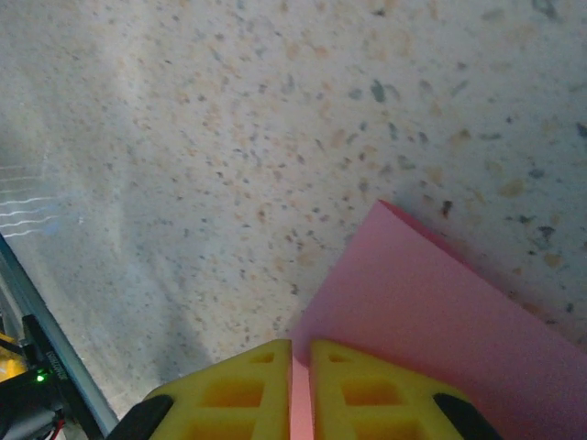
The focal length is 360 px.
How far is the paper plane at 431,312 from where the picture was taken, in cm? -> That's 7.3cm.
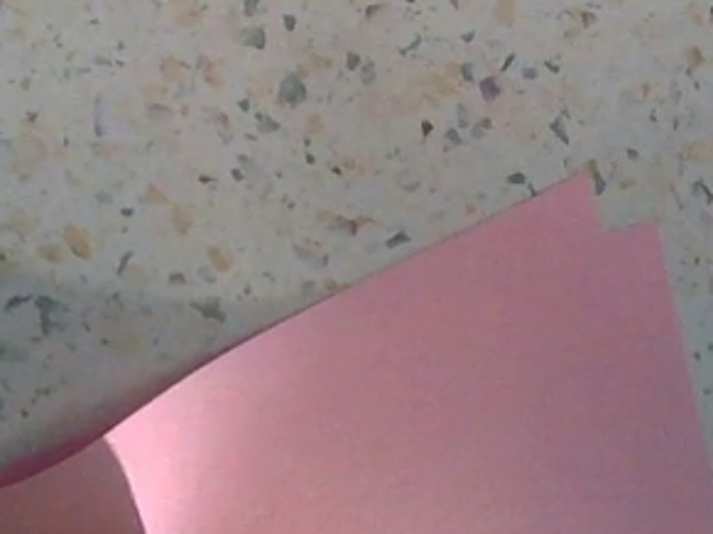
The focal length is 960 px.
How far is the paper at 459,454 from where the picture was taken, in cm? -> That's 11.6cm.
